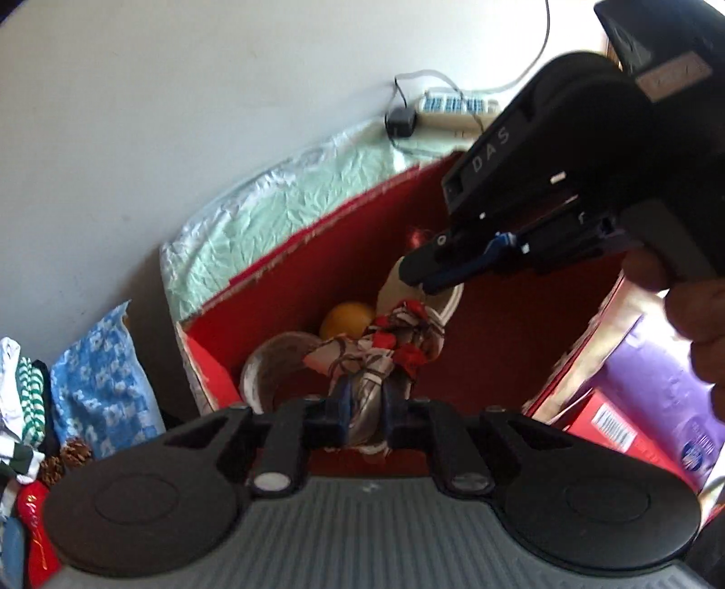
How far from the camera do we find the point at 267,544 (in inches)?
1.63

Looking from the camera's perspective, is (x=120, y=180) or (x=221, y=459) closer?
(x=221, y=459)

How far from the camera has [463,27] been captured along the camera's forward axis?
55.2 centimetres

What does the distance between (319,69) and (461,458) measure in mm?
607

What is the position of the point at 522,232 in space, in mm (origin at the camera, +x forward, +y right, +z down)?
(153, 74, -34)

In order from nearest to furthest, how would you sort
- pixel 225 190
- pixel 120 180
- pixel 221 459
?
pixel 221 459 → pixel 120 180 → pixel 225 190

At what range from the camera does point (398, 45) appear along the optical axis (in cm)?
51.7

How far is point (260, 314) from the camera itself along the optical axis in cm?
26.4

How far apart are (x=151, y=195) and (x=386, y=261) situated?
0.413m

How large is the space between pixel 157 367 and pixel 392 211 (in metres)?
0.665

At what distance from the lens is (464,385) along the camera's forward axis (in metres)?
0.281

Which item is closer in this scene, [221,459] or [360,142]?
[221,459]

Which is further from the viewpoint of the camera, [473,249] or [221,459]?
[473,249]

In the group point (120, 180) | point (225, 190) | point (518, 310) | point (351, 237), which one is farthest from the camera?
point (225, 190)

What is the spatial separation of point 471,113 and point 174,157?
0.514 m

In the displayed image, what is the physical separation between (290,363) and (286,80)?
0.458 m

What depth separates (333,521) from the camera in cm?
4.9

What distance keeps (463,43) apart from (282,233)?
2.018 ft

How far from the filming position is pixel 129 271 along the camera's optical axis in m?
0.486

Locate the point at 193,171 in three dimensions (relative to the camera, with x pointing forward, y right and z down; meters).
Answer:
(0.465, -0.295, -0.212)

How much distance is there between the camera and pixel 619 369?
20.6cm

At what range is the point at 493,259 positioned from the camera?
0.163m

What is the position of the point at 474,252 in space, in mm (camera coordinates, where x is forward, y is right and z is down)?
(169, 53, -25)
